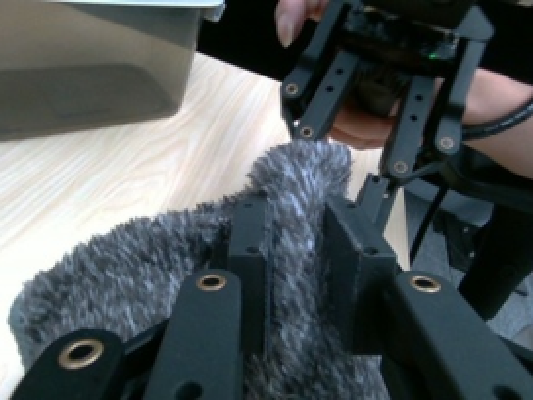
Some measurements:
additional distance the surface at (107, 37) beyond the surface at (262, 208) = 19 cm.
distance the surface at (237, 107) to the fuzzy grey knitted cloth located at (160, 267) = 36 cm.
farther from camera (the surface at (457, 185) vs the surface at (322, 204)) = The surface at (457, 185).
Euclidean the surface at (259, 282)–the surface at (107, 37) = 29 cm.
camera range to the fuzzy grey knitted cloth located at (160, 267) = 10 cm.
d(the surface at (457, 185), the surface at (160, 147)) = 30 cm.
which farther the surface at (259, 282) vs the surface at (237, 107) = The surface at (237, 107).
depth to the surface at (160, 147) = 35 cm.
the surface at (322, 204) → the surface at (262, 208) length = 2 cm.
